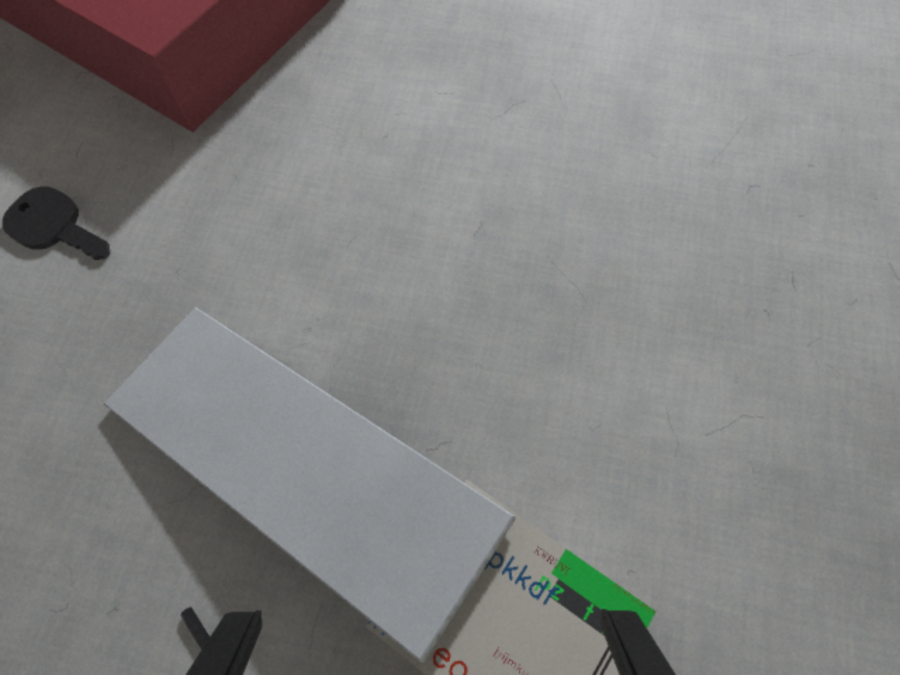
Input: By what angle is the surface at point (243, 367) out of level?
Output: 10 deg
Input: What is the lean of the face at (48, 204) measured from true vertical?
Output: 90 deg
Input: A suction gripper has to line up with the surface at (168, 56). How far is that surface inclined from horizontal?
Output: 89 deg
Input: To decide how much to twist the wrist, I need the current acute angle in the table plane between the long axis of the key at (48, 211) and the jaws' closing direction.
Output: 30 deg
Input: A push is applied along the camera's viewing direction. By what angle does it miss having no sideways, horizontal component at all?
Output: 23 deg
